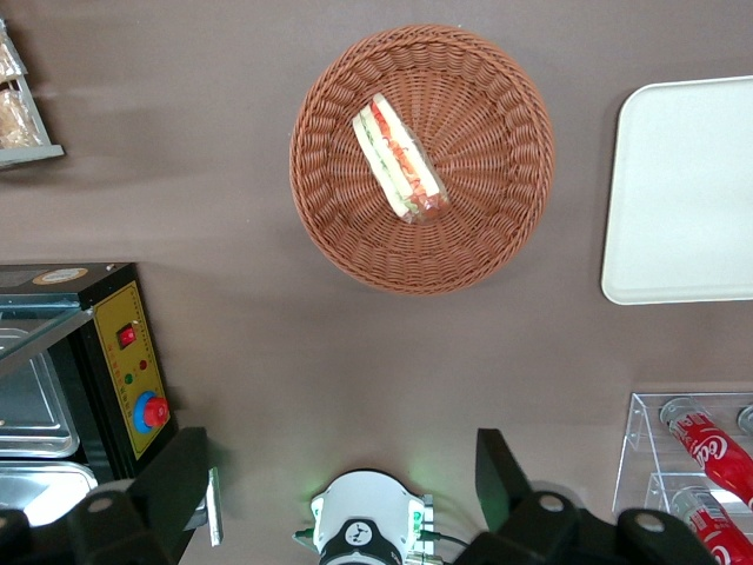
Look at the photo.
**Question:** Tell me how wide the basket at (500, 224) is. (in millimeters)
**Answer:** 290 mm

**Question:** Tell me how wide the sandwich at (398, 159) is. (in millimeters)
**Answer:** 53 mm

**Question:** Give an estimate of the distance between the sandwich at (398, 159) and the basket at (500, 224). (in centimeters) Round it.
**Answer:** 16 cm

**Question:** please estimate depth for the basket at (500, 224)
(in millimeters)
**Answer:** 552 mm

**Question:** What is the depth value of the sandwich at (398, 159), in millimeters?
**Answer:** 466 mm

